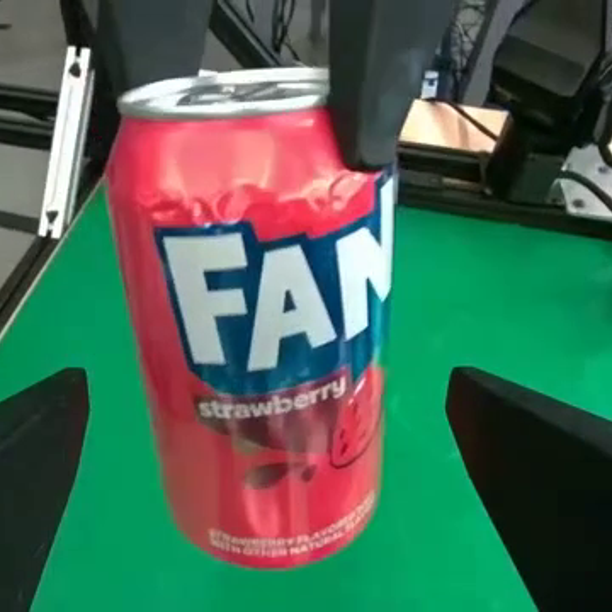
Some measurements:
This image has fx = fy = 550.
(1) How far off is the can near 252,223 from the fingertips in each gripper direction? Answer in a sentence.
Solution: Seen from the gripper's frame, the fingertips reach the can near 252,223 by moving 0.3 inches left, 1.4 inches up and 0.0 inches forward.
